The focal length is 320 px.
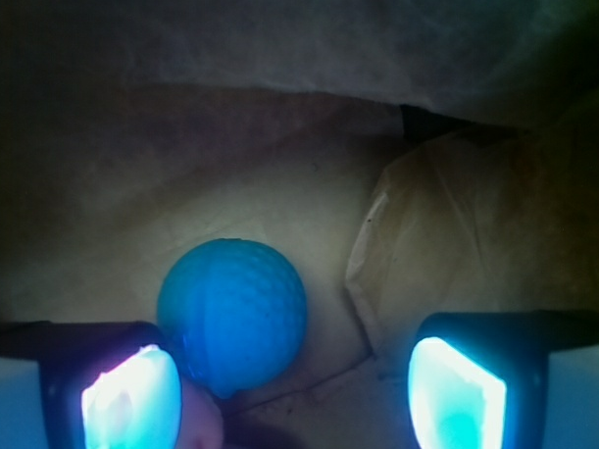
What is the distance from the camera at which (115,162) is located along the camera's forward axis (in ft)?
0.30

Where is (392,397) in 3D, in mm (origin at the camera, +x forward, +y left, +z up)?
(108, -32, -59)

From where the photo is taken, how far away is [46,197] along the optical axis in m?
0.09

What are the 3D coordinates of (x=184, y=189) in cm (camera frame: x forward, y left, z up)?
(10.4, 3.7, 1.1)

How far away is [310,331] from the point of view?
107 mm

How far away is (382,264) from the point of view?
0.356 feet

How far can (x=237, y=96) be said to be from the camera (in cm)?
9.7

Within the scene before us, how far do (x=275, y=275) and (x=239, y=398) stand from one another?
5.1cm

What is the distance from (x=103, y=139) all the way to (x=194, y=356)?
0.06 m

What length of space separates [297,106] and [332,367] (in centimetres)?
8.7

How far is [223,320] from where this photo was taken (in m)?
0.07

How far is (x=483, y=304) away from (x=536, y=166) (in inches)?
1.98

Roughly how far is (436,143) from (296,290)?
0.07 meters

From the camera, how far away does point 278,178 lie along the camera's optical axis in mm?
111

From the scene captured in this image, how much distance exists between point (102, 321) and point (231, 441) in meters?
0.06

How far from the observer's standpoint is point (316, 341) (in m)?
0.11

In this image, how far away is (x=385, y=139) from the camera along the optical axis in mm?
118

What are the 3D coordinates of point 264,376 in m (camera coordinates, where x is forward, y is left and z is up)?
(0.077, 0.008, -0.037)
